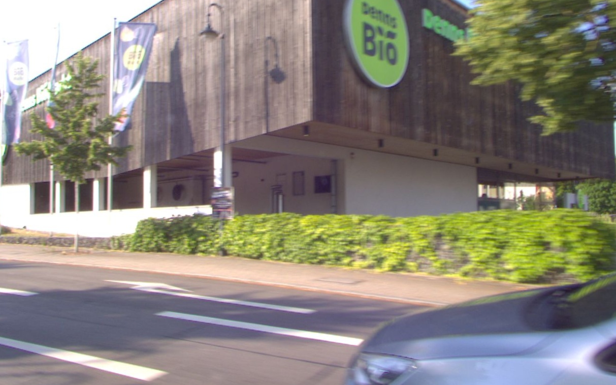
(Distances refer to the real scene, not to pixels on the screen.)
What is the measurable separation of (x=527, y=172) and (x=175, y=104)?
23.8 meters

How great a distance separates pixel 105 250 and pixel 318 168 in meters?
9.46

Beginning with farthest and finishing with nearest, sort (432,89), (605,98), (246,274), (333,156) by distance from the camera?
1. (333,156)
2. (432,89)
3. (246,274)
4. (605,98)

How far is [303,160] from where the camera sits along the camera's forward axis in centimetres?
2196

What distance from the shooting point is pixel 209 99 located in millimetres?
16160

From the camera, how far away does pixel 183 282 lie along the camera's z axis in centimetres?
951

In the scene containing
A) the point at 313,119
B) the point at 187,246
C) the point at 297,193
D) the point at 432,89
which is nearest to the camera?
the point at 313,119

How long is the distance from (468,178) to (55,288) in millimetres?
24006

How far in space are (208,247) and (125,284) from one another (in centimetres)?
476

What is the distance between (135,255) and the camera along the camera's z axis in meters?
14.1

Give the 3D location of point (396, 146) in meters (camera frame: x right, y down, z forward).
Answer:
(3.51, -1.77, 20.03)

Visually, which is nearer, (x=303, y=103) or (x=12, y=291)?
(x=12, y=291)

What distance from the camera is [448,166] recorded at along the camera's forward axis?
87.7ft

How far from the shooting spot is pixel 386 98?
610 inches

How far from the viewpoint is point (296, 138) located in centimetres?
1786

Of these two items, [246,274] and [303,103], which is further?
[303,103]

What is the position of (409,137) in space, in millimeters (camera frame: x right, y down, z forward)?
(3250, -1708, 16384)

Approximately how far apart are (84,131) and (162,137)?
4.10 meters

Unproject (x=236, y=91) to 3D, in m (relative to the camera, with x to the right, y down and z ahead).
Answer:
(-2.18, -2.97, 15.15)

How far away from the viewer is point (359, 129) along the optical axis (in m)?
14.4

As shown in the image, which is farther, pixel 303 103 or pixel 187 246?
pixel 187 246

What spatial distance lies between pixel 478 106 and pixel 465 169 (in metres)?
8.39

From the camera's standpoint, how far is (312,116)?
13.1m
